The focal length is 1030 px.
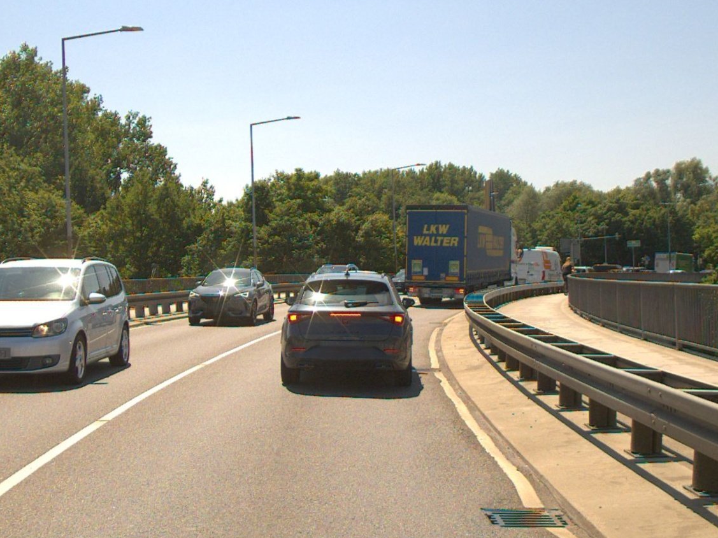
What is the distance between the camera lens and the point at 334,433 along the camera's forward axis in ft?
31.3

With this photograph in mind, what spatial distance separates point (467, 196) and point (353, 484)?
3551cm

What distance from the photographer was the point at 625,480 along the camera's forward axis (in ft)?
23.3

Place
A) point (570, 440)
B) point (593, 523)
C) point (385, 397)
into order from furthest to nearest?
point (385, 397) → point (570, 440) → point (593, 523)

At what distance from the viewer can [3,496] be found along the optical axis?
6.69 meters

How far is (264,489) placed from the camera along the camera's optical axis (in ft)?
23.3

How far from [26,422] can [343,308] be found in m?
4.15

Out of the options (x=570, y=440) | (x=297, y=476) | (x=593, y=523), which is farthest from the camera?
(x=570, y=440)

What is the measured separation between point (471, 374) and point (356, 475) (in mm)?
6842

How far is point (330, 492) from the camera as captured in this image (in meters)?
7.09

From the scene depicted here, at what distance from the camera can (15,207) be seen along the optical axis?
76.0 meters

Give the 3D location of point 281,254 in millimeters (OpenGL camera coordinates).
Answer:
(-5829, 1075, -77232)

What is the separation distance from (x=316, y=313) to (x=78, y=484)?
5704 millimetres

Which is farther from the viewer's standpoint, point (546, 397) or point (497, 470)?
point (546, 397)

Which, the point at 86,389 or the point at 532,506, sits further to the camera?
the point at 86,389

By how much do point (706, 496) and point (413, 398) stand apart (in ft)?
19.7

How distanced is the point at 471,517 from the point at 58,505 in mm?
2646

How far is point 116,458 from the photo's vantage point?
8139 millimetres

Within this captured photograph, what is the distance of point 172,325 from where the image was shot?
2752cm

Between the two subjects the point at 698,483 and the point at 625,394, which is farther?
the point at 625,394

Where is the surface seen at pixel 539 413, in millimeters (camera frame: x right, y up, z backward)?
(1764, -1352, -10225)

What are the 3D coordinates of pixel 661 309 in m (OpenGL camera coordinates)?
(5.03, -0.65, -17.59)

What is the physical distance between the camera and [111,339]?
15.2 metres
